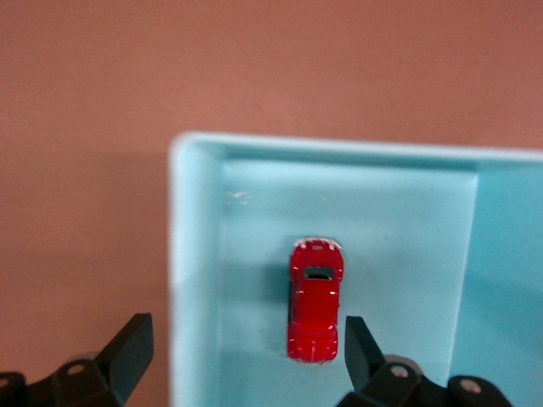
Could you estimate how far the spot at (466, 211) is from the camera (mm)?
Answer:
285mm
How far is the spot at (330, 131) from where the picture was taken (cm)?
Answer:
28.2cm
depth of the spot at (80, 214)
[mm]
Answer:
301mm
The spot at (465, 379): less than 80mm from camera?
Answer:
no
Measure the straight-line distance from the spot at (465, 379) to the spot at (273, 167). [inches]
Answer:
8.5in
